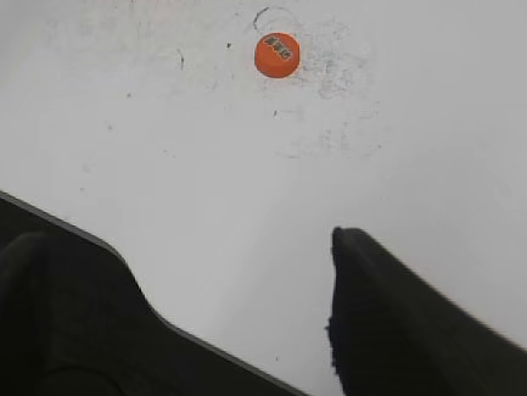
Q1. The gripper needs to line up with the orange cap; what side-to-side move does that take?
A) right by 61 mm B) left by 61 mm
A1. A)

Q2. Would a 200 mm advance of the TCP along its approach vector fall short of the orange cap?
A) Yes B) No
A2. A)

